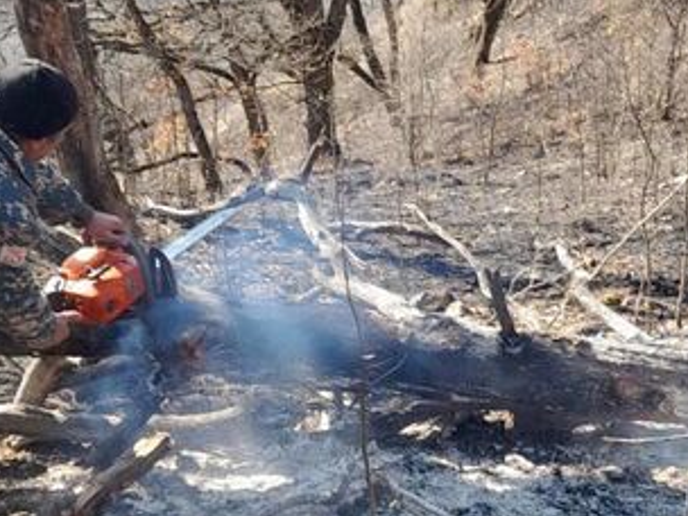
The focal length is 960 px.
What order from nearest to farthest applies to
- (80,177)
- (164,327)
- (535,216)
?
(164,327) < (80,177) < (535,216)

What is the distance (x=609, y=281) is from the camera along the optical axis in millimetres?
6210

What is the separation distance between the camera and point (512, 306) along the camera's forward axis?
4975mm

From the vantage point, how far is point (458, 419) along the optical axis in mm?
4274

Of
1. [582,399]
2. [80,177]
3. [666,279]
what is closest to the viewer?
[582,399]

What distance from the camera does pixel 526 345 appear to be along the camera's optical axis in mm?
3889

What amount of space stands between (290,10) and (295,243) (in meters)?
6.85

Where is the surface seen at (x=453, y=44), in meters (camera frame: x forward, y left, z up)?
(15.12, -1.72, 3.34)

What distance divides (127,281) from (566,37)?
9.87 metres

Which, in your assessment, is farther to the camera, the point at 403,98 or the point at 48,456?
the point at 403,98

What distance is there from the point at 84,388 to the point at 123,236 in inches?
61.1

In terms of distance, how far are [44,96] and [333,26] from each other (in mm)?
10189

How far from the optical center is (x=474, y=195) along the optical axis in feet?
30.0

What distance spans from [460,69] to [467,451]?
11277mm

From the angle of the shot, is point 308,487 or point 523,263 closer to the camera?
point 308,487

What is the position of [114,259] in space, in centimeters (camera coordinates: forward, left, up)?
(321, 76, 0)

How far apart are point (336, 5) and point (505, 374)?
9.61 meters

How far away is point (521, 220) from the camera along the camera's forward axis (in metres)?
7.92

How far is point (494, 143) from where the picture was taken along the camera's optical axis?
434 inches

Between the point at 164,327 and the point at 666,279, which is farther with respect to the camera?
the point at 666,279

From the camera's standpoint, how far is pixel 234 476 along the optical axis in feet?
13.6

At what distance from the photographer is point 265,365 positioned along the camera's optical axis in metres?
3.88

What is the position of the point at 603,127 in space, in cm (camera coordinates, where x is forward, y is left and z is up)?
(936, -253, 127)
